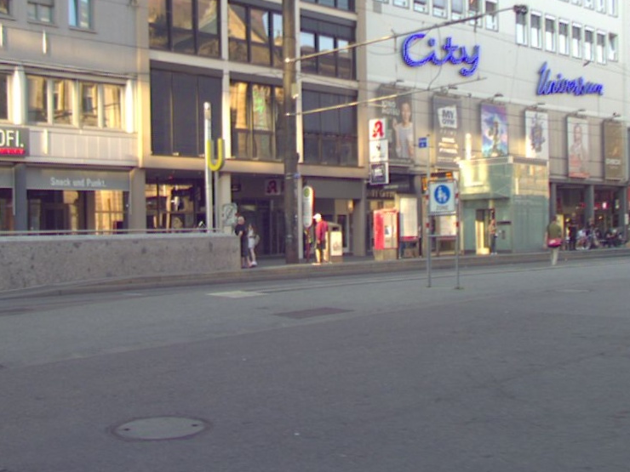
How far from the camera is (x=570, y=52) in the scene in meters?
58.0

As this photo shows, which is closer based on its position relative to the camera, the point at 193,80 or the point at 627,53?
the point at 193,80

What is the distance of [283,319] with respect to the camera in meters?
12.8

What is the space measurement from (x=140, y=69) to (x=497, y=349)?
26.3 meters

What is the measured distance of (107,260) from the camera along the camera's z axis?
23595 millimetres

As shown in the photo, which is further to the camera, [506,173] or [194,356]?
[506,173]

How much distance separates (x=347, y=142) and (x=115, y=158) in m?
13.6

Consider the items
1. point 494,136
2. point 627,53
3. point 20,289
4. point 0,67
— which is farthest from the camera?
point 627,53

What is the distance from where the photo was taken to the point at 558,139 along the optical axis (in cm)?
5623

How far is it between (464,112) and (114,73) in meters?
23.2

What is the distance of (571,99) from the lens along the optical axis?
190 feet

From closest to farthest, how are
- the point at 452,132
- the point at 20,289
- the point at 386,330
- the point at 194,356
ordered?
the point at 194,356
the point at 386,330
the point at 20,289
the point at 452,132

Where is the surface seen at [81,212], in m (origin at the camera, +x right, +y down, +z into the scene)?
(-10.06, -1.00, 35.71)

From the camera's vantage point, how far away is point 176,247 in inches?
997

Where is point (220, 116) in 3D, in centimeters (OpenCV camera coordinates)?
(-407, -495, 3609)

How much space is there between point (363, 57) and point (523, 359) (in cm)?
3531

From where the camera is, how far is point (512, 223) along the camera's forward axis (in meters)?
40.3

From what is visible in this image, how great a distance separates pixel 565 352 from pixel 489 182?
32818 millimetres

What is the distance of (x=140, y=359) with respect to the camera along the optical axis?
9.17 m

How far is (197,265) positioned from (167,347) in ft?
52.5

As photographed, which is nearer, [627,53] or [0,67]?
[0,67]

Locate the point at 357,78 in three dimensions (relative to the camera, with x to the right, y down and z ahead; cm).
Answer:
(207, -761, 4247)

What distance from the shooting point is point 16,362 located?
9227 millimetres
